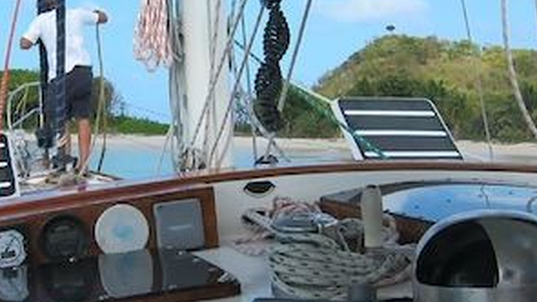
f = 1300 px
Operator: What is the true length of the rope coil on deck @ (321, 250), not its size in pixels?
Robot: 0.35 metres.
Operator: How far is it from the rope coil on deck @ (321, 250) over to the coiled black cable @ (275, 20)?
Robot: Roughly 0.48 metres.
